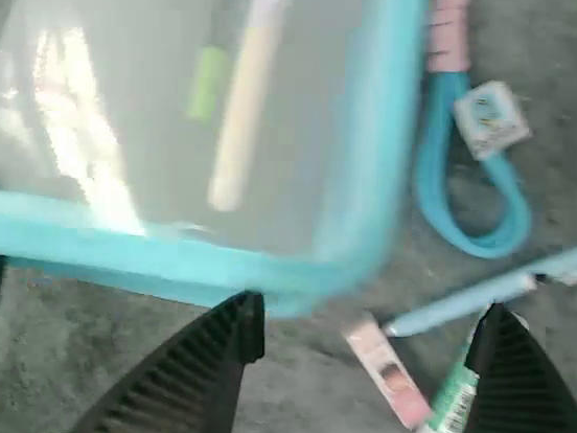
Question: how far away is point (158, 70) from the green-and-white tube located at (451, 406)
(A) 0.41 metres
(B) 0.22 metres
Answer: B

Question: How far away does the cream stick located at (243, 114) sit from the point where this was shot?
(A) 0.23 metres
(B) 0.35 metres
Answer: A

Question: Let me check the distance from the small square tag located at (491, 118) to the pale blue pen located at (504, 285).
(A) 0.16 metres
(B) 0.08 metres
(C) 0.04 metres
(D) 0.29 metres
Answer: B

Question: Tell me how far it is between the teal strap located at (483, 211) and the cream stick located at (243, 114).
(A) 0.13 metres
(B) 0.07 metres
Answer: A

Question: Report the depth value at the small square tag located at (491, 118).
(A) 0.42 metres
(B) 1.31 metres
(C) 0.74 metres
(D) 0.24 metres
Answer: D

